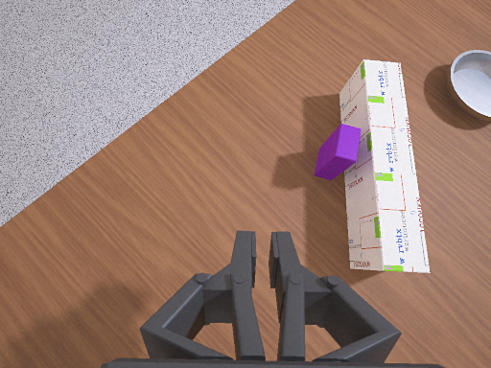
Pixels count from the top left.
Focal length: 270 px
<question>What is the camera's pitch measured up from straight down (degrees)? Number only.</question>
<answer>17</answer>
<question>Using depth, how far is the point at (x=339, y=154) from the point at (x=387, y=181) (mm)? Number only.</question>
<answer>46</answer>
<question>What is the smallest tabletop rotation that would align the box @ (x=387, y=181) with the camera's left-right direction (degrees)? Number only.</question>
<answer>87</answer>
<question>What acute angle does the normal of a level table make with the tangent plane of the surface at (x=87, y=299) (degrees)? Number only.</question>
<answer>90</answer>
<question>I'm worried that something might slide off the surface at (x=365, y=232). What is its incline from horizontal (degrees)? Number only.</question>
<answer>90</answer>
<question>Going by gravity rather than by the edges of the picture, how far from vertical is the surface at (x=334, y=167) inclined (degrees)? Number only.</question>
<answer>0</answer>
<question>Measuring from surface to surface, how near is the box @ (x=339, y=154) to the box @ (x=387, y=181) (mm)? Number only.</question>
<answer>8</answer>
